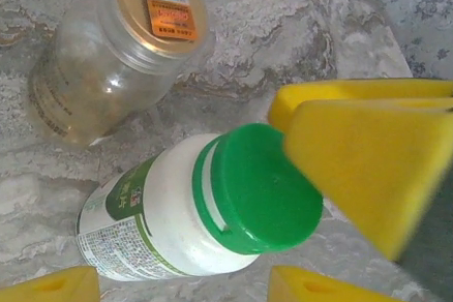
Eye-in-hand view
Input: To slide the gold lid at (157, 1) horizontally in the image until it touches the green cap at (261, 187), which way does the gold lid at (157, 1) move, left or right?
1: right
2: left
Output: 1
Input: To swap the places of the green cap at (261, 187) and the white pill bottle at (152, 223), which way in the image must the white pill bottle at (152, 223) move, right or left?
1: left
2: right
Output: 2
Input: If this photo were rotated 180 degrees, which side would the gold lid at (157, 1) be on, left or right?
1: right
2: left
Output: 1
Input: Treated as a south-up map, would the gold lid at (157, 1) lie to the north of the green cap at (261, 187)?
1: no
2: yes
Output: 1
